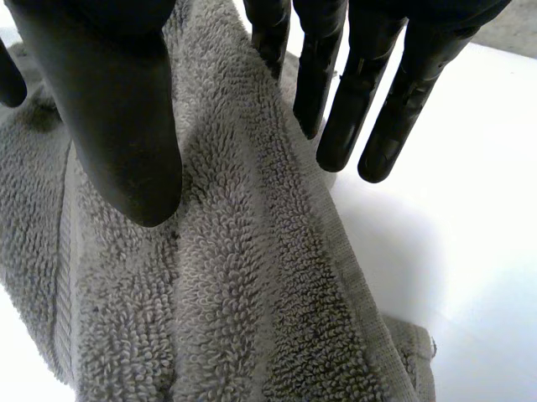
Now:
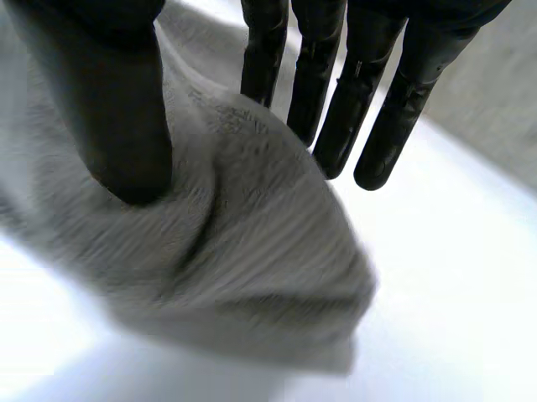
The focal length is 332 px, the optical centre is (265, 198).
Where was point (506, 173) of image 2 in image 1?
[518, 49]
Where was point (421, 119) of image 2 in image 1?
hidden
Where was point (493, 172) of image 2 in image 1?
[503, 52]
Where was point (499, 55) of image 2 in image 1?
out of view
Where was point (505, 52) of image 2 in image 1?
out of view
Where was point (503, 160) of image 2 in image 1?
[511, 36]
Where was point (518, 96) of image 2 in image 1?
out of view
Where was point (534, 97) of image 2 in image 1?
out of view
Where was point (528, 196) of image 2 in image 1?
out of view
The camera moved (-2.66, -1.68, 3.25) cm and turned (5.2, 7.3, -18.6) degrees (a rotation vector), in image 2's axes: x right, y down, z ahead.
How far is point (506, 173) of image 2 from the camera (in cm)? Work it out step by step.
Match in image 1: (518, 49)
Lens distortion: small
Corrected for the turn = (518, 49) rotated by (-5.2, -7.3, 18.6) degrees = (477, 166)
Shift in x = 477 − 506 = -29 px
Pixels from centre = 477 − 265 = 212 px
Depth = (focal length × move right − pixels from centre × move ahead) ÷ shift = (332 × (-2.66) − 212 × 3.25) ÷ (-29) = (-883.12 − 689) ÷ (-29) = -1572.12 ÷ (-29) = 54.2 cm
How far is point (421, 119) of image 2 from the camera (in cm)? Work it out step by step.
Match in image 1: hidden, so can't triangulate
Depth by eye ≈ 61.7 cm
